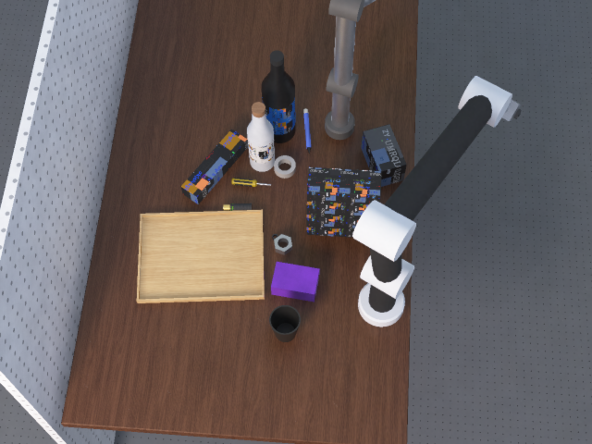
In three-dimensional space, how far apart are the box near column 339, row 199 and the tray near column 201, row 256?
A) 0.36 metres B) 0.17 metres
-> A
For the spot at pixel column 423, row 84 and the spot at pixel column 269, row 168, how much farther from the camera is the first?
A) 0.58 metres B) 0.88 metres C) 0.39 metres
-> B
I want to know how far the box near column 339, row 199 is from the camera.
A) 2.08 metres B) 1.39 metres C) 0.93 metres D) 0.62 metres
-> A
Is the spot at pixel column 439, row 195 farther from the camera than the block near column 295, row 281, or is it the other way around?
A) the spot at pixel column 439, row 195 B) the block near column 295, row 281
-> A
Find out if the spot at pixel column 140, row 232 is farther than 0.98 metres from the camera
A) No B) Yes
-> B
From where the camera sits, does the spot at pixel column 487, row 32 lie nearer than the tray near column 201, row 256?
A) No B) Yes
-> A
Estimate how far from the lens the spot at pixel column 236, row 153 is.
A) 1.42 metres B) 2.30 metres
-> B
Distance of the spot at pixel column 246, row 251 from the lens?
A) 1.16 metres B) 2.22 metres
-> B
